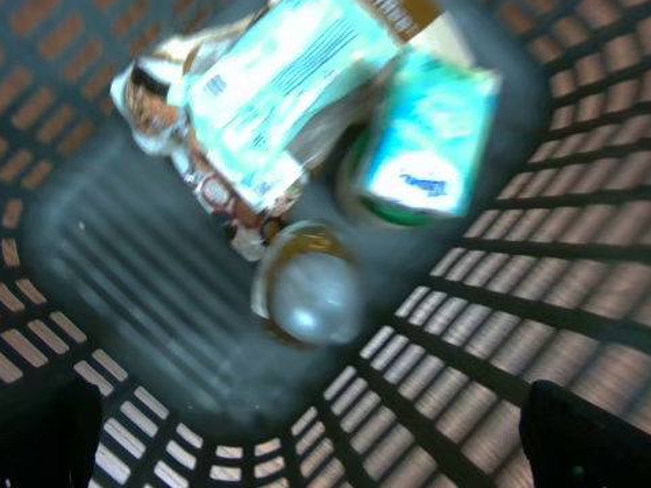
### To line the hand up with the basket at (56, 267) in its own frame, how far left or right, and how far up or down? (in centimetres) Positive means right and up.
-16.8, -7.4

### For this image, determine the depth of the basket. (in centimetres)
29.8

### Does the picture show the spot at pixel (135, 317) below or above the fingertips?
above

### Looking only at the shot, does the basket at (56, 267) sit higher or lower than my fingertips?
higher

